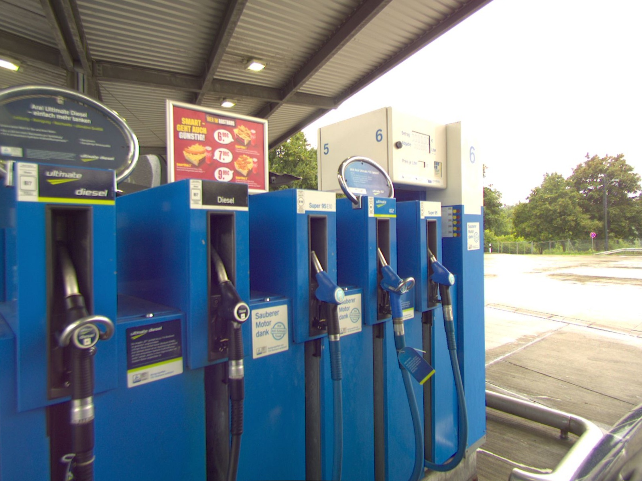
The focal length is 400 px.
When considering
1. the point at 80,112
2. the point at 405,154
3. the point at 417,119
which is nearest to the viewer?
the point at 80,112

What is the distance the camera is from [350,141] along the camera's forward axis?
208cm

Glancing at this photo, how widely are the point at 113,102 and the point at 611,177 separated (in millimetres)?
61805

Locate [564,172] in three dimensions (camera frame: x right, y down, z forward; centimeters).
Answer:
(3062, -823, 5202)

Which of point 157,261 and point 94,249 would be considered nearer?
point 94,249

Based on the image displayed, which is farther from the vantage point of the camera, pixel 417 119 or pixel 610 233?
pixel 610 233

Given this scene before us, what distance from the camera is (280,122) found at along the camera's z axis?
1.63 m

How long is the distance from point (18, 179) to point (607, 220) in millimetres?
59507

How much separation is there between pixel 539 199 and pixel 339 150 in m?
58.0

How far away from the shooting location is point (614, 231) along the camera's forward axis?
55985 mm

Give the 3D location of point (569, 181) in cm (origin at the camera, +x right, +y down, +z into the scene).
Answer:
(3107, -712, 5159)

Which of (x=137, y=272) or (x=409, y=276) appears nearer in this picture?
(x=137, y=272)

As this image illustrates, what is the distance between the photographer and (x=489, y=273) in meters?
17.4

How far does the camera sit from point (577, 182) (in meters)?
54.5

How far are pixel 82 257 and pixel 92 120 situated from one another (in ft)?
1.86

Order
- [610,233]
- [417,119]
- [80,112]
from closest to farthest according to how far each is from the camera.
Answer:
1. [80,112]
2. [417,119]
3. [610,233]

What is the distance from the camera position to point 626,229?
5139 centimetres

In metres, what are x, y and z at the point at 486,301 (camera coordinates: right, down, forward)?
(3.87, 1.38, 9.59)

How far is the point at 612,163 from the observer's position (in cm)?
5147

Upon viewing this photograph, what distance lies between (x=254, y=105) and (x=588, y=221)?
56480 mm

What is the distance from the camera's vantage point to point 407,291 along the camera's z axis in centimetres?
1118

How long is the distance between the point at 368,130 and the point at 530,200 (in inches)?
2322

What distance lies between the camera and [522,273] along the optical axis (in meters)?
17.3
